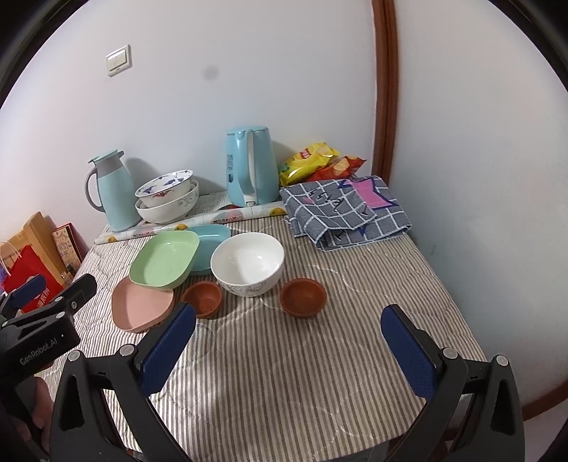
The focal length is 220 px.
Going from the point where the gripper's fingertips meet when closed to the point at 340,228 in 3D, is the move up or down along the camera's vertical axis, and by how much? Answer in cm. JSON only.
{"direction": "up", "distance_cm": 6.2}

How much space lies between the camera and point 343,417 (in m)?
0.204

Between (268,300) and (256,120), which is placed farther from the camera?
(256,120)

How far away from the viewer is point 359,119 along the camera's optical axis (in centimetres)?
60.2

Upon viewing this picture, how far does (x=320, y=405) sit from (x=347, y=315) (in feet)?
0.494

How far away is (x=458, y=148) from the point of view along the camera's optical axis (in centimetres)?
34.5

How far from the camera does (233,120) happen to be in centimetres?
55.2

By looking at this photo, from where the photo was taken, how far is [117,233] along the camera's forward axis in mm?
494

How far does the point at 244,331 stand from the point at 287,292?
92 mm

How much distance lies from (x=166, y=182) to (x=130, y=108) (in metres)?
0.288

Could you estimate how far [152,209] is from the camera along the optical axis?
0.458 metres

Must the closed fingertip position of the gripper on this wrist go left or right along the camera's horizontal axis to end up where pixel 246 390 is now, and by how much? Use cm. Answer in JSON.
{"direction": "left", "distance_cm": 5.8}

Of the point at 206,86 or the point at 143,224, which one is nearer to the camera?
the point at 206,86

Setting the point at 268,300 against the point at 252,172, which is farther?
the point at 252,172

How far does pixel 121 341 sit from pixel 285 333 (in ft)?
0.978

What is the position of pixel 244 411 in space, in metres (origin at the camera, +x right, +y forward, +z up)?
(-0.058, 0.215, -0.219)

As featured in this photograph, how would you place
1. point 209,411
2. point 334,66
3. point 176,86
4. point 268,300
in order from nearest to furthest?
point 209,411 → point 268,300 → point 176,86 → point 334,66

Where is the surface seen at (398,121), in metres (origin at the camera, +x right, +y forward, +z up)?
(0.343, 0.547, 0.378)

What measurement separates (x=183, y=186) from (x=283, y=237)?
295 mm

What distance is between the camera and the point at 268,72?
479 mm

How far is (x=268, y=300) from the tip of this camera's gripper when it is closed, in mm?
236

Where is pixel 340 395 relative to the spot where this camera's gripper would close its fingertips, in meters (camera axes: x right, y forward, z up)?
(0.067, 0.100, -0.163)

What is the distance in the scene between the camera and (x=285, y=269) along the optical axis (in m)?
0.407

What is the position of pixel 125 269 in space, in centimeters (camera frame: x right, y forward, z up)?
(-39.2, 41.3, -6.7)

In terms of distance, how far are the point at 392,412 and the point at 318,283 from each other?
23.3 cm

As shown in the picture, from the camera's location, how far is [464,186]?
14.06 inches

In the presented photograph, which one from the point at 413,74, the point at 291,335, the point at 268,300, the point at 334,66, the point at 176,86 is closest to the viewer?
the point at 291,335
